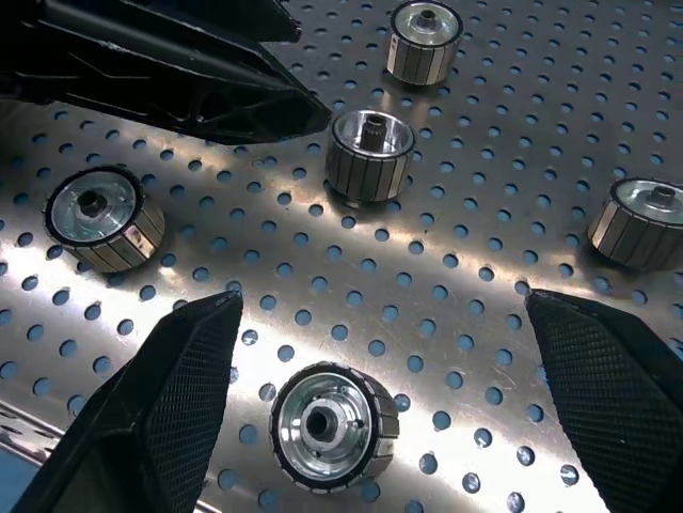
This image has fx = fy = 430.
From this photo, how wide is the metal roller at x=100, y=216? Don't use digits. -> Forty-four millimetres
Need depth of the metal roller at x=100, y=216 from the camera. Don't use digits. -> One hundred sixty-two millimetres
